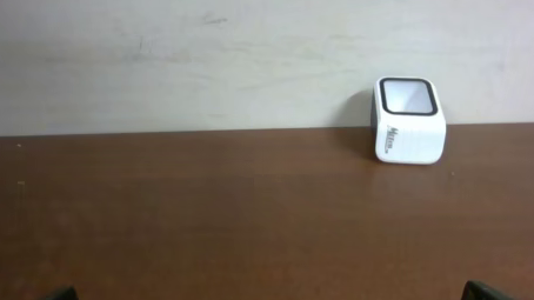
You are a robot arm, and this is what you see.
Give me the range from the camera to the scanner. [mm] A rough figure will do. Return JSON.

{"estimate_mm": 506}

In this image, is the scanner narrower than 200 mm? Return JSON.

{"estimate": true}

